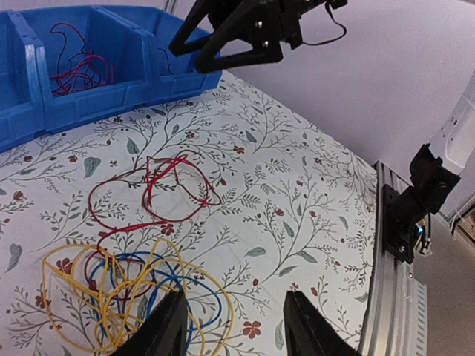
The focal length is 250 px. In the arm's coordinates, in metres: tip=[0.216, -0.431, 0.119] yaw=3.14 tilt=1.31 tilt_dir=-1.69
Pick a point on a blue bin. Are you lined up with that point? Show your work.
Blue bin: pixel (22, 122)
Going straight down, the gripper lands at: (179, 343)
Offset right in the picture ≈ -0.207 m
Offset up in the picture ≈ 0.145 m
Picture right, in the arm's axes = (cos(yaw), sin(yaw)) = (cos(3.14), sin(3.14)) = (-1.000, 0.002)
Picture up, in the arm's axes = (-sin(yaw), cos(yaw)) = (-0.002, -1.000)
Move = offset right × picture right + offset up × picture up = -0.207 × (-1.000, 0.002) + 0.145 × (-0.002, -1.000) = (0.207, -0.145) m
Target = tip + move = (0.216, -0.431) + (0.207, -0.145) = (0.423, -0.576) m
Distance to move = √(0.207² + (-0.145)²) = 0.253 m
Lined up (within 0.02 m)? 0.253 ≥ 0.02, so no
